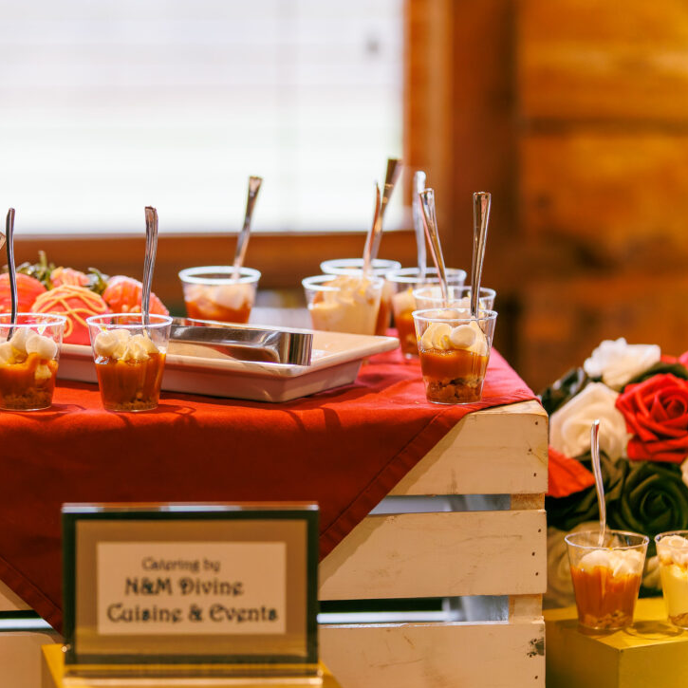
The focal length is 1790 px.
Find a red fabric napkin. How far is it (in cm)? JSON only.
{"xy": [138, 456], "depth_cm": 107.0}
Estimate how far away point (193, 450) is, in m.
1.072
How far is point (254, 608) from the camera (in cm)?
96.8
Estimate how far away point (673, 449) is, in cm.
124.2
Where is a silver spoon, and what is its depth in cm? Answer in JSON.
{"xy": [11, 267], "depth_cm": 113.0}
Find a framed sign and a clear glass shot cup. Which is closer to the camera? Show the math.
Framed sign: pixel (190, 587), depth ≈ 96.8 cm
Clear glass shot cup: pixel (606, 576), depth ≈ 112.6 cm
Comparison: 96.8 < 112.6
Closer to the camera: framed sign
